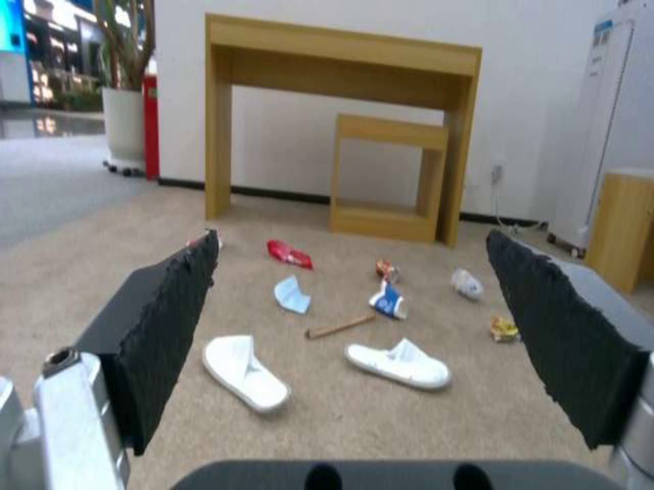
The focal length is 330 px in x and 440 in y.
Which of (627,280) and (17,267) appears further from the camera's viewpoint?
(627,280)

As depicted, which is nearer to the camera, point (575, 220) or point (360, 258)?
point (360, 258)

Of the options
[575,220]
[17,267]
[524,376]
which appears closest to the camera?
[524,376]

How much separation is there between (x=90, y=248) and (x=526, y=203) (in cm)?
254.9

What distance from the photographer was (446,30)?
2098 millimetres

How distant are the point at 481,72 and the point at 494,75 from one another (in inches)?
3.47

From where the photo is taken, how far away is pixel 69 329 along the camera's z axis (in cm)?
81.1

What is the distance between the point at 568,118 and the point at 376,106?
51.07 inches

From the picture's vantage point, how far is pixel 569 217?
191.3 cm

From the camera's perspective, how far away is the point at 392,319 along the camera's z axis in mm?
1024

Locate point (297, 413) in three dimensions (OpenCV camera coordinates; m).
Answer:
(-0.062, 0.258, 0.666)

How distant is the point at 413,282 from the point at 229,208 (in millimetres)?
1145

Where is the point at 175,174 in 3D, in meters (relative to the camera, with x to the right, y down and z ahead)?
(-1.037, -0.356, 2.226)

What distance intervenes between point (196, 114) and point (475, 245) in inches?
72.32

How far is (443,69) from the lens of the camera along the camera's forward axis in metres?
1.589

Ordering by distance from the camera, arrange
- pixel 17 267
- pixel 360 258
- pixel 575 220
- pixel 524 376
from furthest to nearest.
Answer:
pixel 575 220 → pixel 360 258 → pixel 17 267 → pixel 524 376

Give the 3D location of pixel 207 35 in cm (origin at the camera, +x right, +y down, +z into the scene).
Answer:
(-56.3, -73.4, 152.8)

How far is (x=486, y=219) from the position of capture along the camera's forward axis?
2318mm

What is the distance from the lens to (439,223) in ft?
6.003

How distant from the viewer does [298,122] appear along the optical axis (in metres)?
2.207

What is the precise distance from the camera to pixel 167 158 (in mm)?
2209

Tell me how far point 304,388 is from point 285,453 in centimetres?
14.7

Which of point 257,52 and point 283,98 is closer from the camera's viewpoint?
point 257,52
